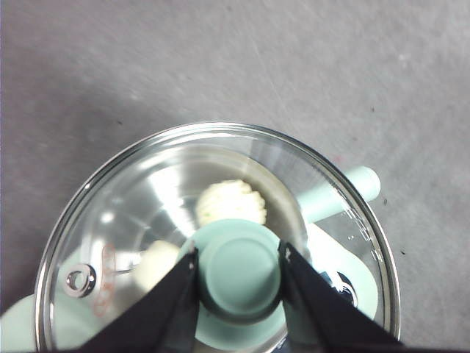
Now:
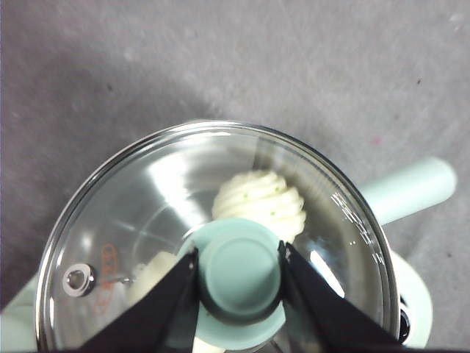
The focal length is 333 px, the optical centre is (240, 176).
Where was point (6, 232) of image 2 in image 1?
[35, 239]
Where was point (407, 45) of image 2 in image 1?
[362, 81]
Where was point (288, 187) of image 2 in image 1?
[250, 189]
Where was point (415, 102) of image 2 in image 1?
[370, 127]
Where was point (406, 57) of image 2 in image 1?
[361, 91]
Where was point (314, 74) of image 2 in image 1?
[285, 107]
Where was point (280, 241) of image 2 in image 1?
moved
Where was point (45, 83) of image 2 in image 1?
[68, 120]
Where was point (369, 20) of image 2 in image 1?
[330, 62]
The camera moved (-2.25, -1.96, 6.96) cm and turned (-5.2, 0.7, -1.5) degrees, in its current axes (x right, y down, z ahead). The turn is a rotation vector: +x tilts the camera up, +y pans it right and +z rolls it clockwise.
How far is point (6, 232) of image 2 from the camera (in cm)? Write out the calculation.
In image 1: (35, 239)
Lens distortion: small
Corrected for the turn = (35, 239) rotated by (5.2, -0.7, 1.5) degrees = (31, 203)
Disparity in y = 203 - 232 = -29 px
Pixels from centre = 203 - 176 = 27 px
Depth = (focal length · move down - pixels from centre · move ahead) / disparity = (333 · (-1.96) - 27 · 6.96) / (-29) = (-652.68 - 187.92) / (-29) = -840.6 / (-29) = 29.0 cm
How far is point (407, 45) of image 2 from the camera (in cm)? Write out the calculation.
In image 1: (362, 81)
Lens distortion: small
Corrected for the turn = (362, 81) rotated by (5.2, -0.7, 1.5) degrees = (364, 51)
Disparity in x = 364 - 407 = -43 px
Pixels from centre = 364 - 240 = 124 px
Depth = (focal length · move right - pixels from centre · move ahead) / disparity = (333 · (-2.25) - 124 · 6.96) / (-43) = (-749.25 - 863.04) / (-43) = -1612.29 / (-43) = 37.5 cm
